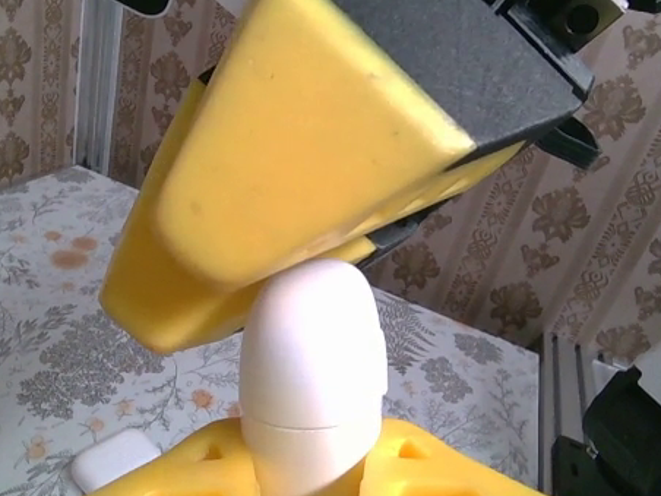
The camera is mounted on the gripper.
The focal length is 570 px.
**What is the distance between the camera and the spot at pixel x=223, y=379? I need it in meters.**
~0.528 m.

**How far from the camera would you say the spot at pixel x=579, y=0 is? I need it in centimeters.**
~11.4 cm.

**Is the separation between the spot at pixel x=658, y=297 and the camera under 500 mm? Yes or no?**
No.

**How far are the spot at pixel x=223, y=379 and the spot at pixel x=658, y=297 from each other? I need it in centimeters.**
~53.2 cm.

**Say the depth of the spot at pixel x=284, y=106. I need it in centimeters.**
~7.1 cm.

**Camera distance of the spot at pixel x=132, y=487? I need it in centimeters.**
~6.8 cm.

